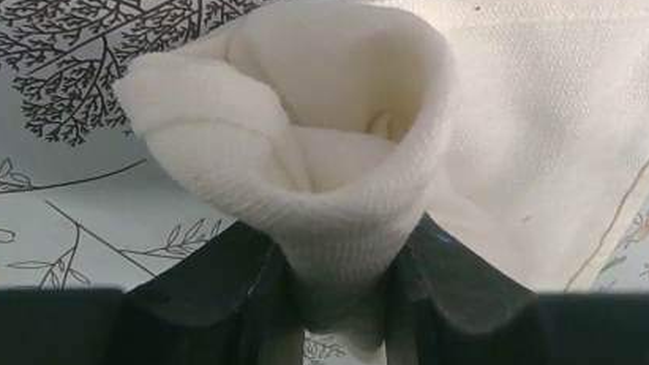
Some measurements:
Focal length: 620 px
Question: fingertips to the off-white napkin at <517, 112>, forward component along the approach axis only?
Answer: 27 millimetres

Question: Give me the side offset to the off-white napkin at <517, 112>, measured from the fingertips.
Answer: 47 millimetres to the right

